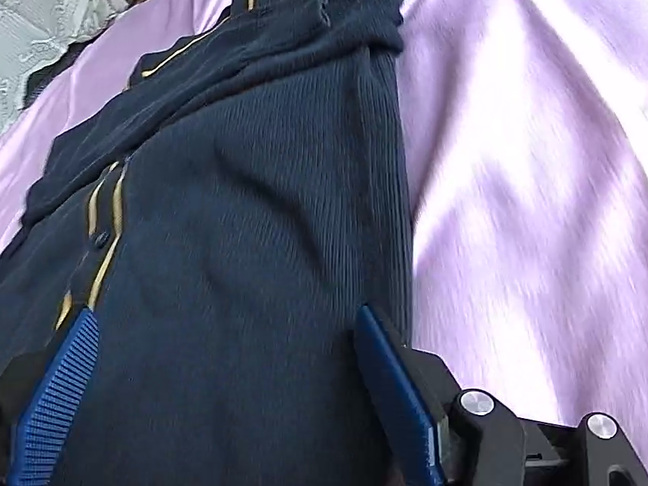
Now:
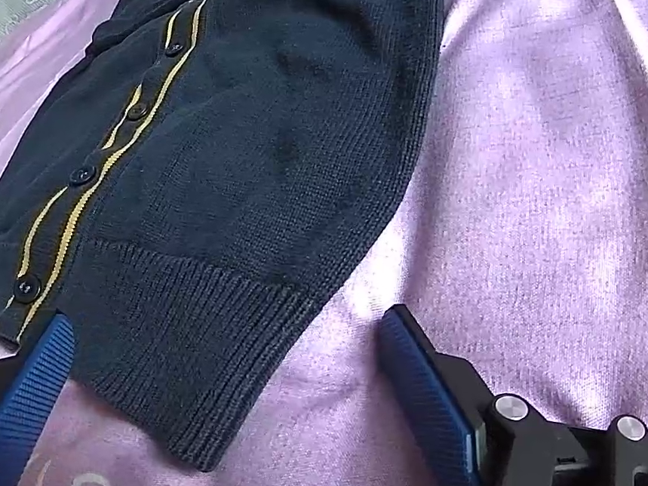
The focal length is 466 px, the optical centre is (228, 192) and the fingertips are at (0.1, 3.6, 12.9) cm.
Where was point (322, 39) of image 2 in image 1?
[256, 246]
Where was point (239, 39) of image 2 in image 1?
[164, 231]
